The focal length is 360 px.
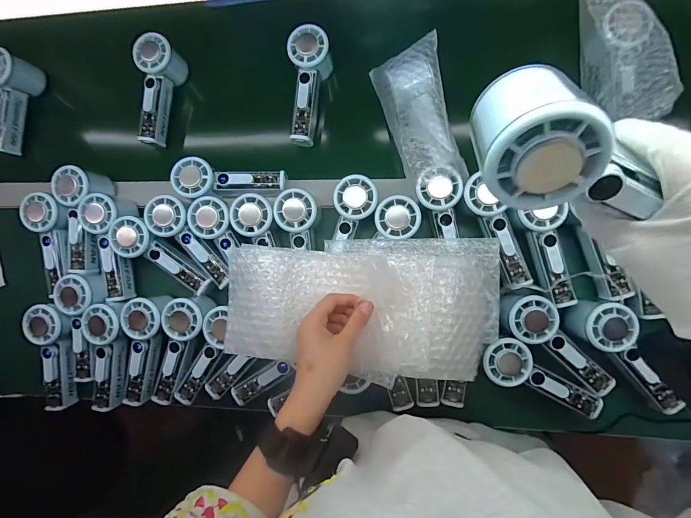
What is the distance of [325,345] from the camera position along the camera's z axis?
1.136 feet

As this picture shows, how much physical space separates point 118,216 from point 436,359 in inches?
18.13

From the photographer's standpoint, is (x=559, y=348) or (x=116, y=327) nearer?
(x=559, y=348)

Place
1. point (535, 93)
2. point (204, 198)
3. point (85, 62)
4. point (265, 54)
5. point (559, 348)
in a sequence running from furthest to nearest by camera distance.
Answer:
point (265, 54) → point (85, 62) → point (204, 198) → point (559, 348) → point (535, 93)

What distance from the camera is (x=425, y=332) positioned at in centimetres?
39.2

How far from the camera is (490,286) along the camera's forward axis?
43.2 cm

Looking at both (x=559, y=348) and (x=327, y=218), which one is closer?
(x=559, y=348)

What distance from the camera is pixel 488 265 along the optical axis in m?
0.43

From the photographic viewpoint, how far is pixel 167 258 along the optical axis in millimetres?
515

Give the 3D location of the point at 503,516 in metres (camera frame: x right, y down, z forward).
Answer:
(0.074, 0.121, 0.171)

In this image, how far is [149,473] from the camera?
2.412 feet

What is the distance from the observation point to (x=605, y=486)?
2.537 feet

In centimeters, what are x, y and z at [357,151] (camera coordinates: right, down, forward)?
(2.8, -24.6, 83.4)

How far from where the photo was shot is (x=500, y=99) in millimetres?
202

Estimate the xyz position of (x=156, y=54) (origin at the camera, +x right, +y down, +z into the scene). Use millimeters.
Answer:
(-270, -292, 519)

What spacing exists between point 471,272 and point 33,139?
726 mm

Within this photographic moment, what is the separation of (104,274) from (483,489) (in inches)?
21.56

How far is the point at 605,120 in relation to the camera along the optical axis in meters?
0.16

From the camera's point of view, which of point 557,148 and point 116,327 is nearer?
point 557,148

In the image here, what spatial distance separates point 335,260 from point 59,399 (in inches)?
18.16

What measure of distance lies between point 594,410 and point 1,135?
3.041 ft

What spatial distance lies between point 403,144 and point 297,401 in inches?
13.04

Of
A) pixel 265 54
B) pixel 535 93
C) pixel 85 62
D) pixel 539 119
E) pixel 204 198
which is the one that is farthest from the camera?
pixel 265 54
